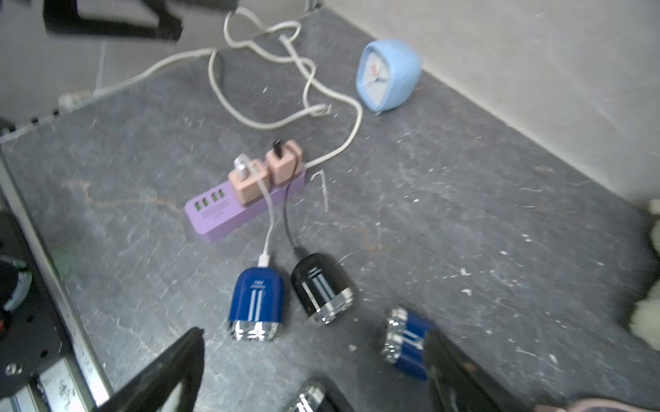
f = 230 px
How wide is the blue shaver @ <257, 301>, so I know how far to open the claw?
A: 0.11 m B: 0.05 m
Answer: B
camera to the purple power strip distance pls
A: 0.19 m B: 0.08 m C: 0.13 m D: 0.28 m
Answer: D
